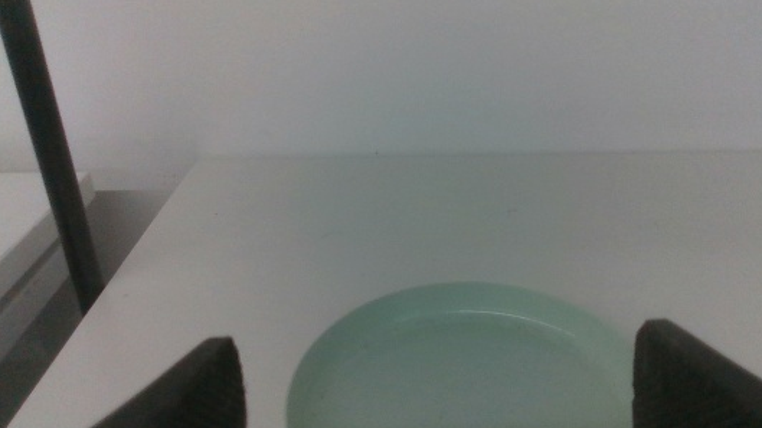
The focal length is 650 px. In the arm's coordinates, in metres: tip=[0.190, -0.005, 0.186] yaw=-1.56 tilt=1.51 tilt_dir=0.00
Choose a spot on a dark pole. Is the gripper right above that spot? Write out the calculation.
Dark pole: at (61, 202)
Spot straight below the gripper: below the image
Gap right in the image ~ -0.235 m
Gap up in the image ~ 0.294 m
Image right, in the arm's axes = (cos(yaw), sin(yaw)) = (cos(-1.56), sin(-1.56)) = (0.011, -1.000)
Image up, in the arm's axes = (-sin(yaw), cos(yaw)) = (1.000, 0.011)
Move = gap right * image right + gap up * image up = -0.235 * (0.011, -1.000) + 0.294 * (1.000, 0.011) = (0.291, 0.238) m
New position = tip + move = (0.190, -0.005) + (0.291, 0.238) = (0.481, 0.233) m
Distance to move = sqrt(0.291**2 + 0.238**2) = 0.376 m
Lined up (within 0.02 m)? 0.376 >= 0.02, so no
